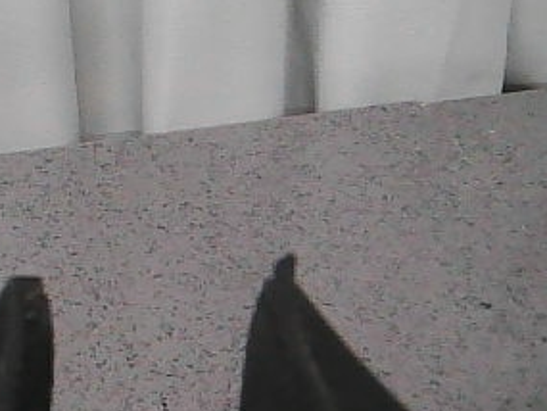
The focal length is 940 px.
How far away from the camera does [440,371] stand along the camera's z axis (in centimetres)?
46.4

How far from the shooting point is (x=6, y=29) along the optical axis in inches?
18.82

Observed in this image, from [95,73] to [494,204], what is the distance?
0.789 feet

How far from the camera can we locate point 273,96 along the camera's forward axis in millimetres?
587

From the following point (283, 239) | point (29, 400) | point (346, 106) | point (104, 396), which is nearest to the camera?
point (29, 400)

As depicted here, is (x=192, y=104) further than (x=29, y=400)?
Yes

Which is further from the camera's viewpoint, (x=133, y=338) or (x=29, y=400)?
(x=133, y=338)

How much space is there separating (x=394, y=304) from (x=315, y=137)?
5.27 inches

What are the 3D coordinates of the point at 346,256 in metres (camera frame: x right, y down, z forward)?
(0.037, 0.026, 0.512)

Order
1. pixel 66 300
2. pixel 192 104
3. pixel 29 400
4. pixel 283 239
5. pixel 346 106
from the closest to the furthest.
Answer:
pixel 29 400 → pixel 66 300 → pixel 283 239 → pixel 192 104 → pixel 346 106

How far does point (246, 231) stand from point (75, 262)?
0.093 metres

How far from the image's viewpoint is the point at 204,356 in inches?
17.75

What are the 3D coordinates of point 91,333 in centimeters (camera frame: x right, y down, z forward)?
(-8.6, 6.0, 45.2)

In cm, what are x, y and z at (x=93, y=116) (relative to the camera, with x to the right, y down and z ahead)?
(-11.0, -5.4, 57.1)

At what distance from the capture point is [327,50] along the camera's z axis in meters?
0.588

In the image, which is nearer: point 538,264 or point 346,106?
point 538,264

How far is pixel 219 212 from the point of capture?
52.4 cm

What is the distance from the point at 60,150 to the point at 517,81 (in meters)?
0.332

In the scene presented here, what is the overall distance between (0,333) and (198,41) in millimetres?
453

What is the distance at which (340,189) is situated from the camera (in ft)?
1.808

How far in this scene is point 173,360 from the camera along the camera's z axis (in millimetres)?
448

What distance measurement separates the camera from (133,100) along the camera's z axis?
57.1cm

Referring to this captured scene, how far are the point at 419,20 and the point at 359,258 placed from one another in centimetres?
16.0
